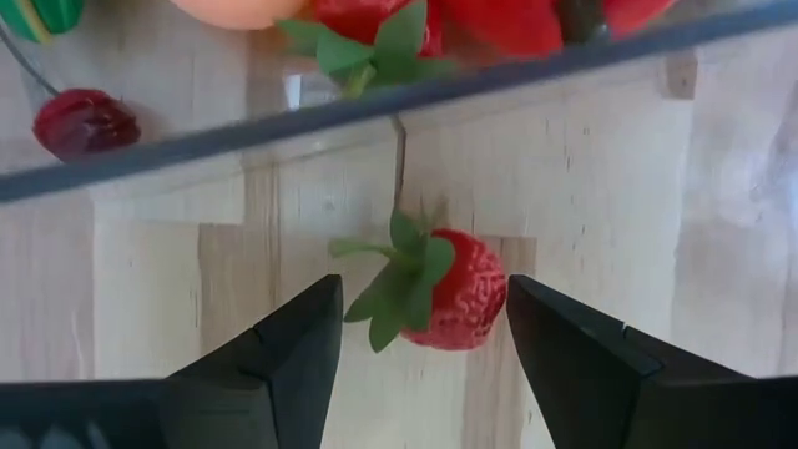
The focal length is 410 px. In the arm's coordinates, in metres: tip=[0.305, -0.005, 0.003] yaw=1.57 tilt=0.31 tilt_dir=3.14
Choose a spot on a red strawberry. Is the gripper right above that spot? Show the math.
Red strawberry: at (444, 293)
Where the gripper would land: (436, 292)
Error right in the image ≈ 0.001 m
Error up in the image ≈ 0.002 m
Image right, in the arm's axes = (cos(yaw), sin(yaw)) = (cos(1.57), sin(1.57)) = (0.001, 1.000)
Image up, in the arm's axes = (-sin(yaw), cos(yaw)) = (-1.000, 0.001)
Move = error right × image right + error up × image up = 0.001 × (0.001, 1.000) + 0.002 × (-1.000, 0.001) = (-0.002, 0.001) m
Goal = tip + move = (0.305, -0.005) + (-0.002, 0.001) = (0.303, -0.004) m
Length of the move = √((-0.002)² + 0.001²) = 0.002 m
Lined up (within 0.02 m)? 0.002 < 0.02, so yes
